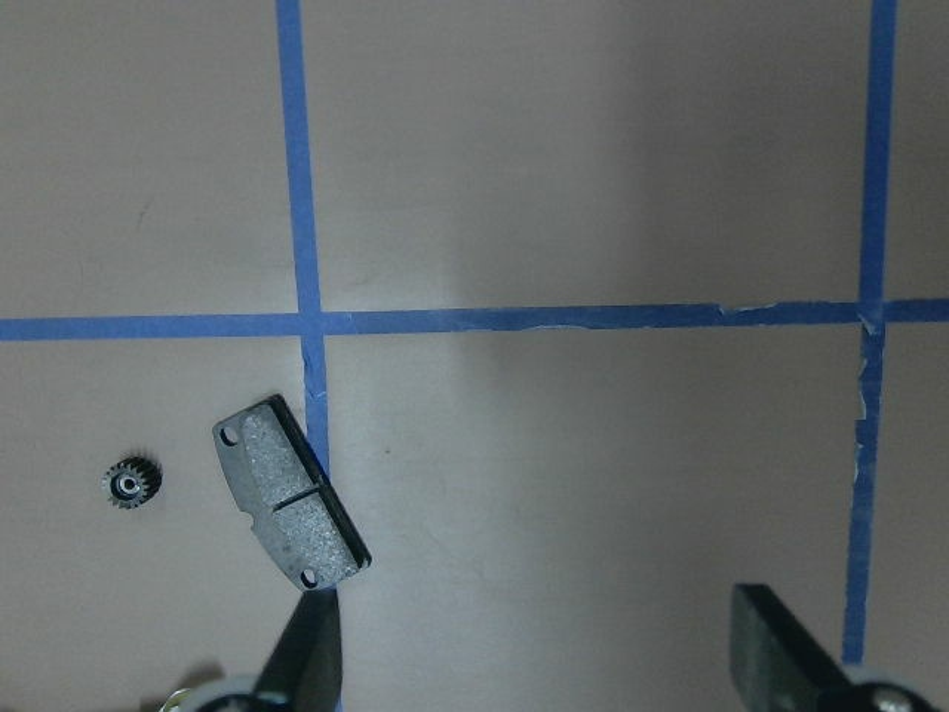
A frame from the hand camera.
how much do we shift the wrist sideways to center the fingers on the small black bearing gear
Left by 16.9 cm
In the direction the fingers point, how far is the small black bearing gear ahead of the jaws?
About 14.7 cm
